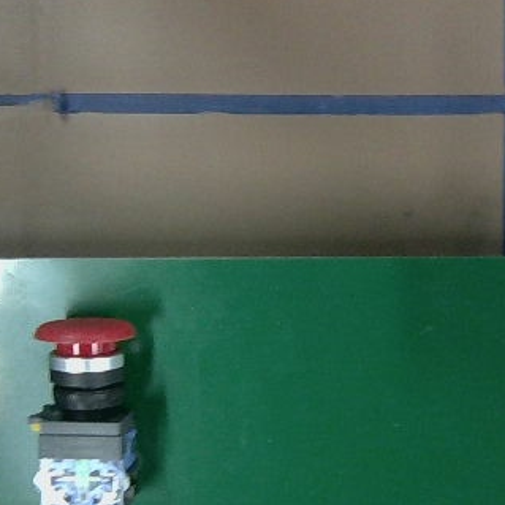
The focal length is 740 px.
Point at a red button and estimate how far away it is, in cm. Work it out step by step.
Location: (83, 336)
Opposite edges: (35, 337), (133, 337)
Span in pixels = 133 - 35 = 98 px
Physical span: about 3.8 cm
Distance = focal length * physical span / span in pixels = 740 * 3.8 / 98 = 28.7 cm
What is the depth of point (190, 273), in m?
0.32
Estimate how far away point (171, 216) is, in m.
0.38
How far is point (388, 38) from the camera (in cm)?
38.1
